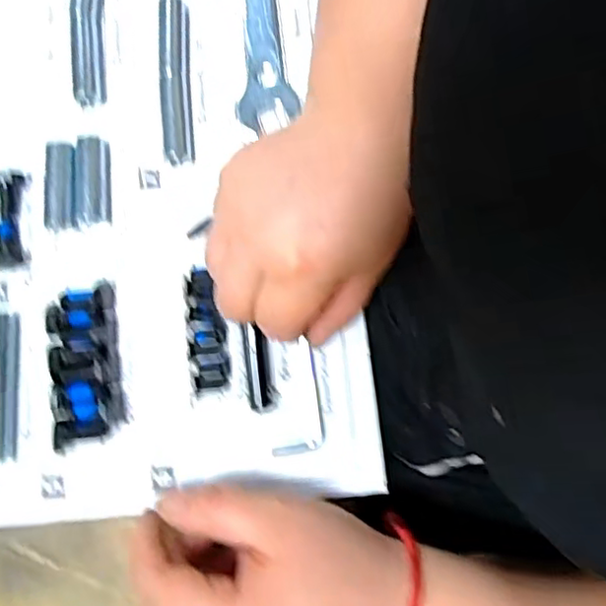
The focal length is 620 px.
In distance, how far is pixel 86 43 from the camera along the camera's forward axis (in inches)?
12.70

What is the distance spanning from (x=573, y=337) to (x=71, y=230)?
244 mm

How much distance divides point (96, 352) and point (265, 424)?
93mm

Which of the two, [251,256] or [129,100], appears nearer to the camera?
[251,256]

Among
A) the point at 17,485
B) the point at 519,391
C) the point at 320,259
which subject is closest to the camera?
the point at 519,391

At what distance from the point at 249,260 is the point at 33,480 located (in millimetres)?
164

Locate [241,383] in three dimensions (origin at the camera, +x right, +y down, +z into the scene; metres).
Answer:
(-0.032, 0.040, 0.325)

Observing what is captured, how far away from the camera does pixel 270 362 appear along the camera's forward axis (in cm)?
33.0

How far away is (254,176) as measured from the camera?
263 millimetres

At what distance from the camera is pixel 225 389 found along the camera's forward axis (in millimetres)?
323

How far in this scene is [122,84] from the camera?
1.101 feet

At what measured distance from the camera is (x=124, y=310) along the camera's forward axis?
325 mm

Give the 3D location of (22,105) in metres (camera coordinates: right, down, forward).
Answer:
(-0.159, -0.111, 0.329)

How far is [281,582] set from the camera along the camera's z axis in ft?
0.847

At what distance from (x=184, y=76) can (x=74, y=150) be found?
0.238 ft

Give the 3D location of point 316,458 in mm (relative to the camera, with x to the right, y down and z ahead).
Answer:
(6, 77, 325)

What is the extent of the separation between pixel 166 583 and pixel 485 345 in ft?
0.541

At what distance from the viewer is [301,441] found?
0.318 metres

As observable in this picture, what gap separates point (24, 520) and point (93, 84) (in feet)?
0.750

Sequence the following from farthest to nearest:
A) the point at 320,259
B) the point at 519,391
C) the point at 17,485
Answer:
the point at 17,485 > the point at 320,259 > the point at 519,391

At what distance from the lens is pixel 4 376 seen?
1.040 ft

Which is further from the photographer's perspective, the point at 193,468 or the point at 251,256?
the point at 193,468

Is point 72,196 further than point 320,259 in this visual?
Yes
